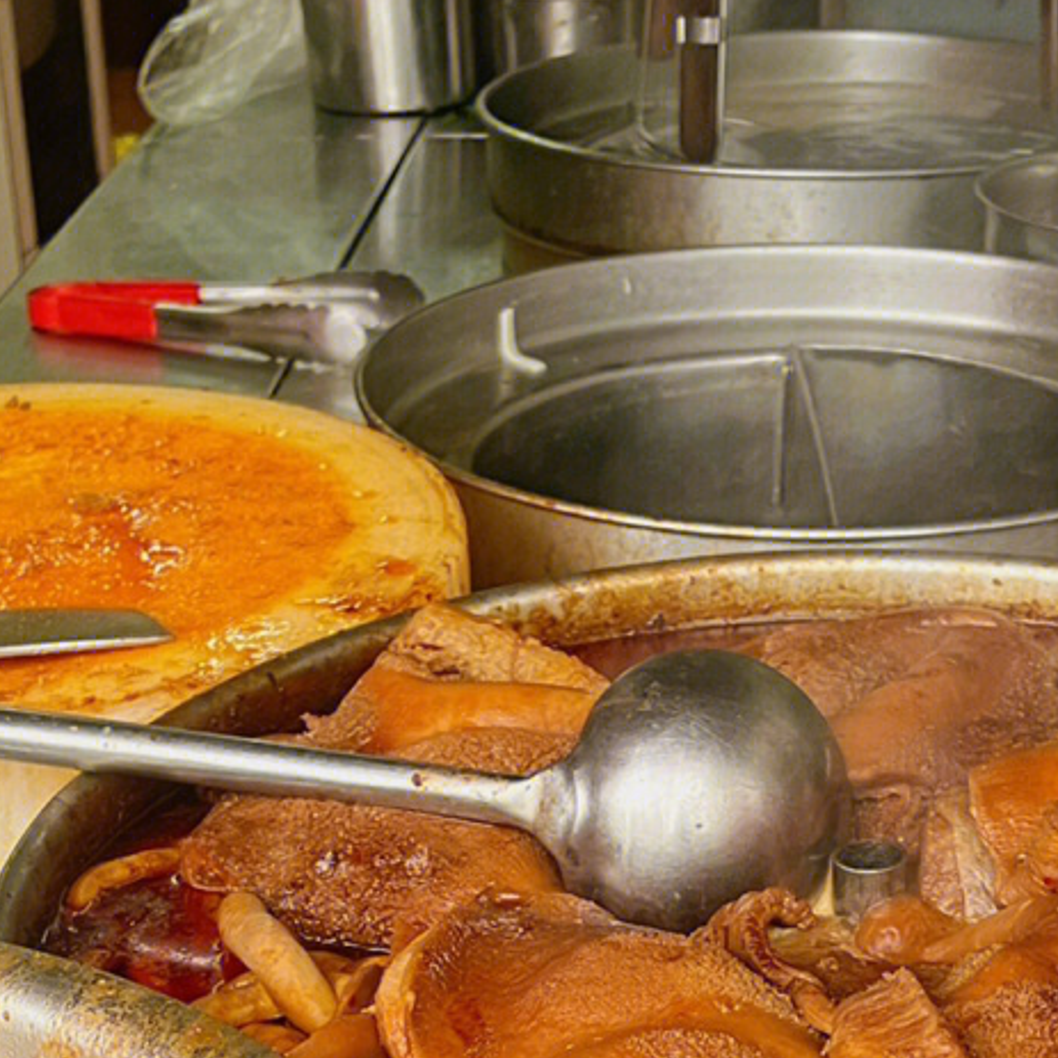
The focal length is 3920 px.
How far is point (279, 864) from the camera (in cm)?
135.3
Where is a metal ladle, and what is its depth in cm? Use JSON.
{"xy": [604, 807], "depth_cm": 131.9}
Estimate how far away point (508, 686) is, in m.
1.39
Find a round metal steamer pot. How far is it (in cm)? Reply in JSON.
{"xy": [837, 407], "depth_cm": 171.8}
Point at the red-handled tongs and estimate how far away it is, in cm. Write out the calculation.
Pixel: (234, 316)
Opposite edges: (30, 316), (423, 300)
Span in pixels = sqrt((423 - 30)^2 + (316 - 300)^2) = 393 px
Real span ≈ 19.9 cm
Distance = focal length * real span / span in pixels = 3920 * 19.9 / 393 = 198.5 cm
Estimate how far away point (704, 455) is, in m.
1.74
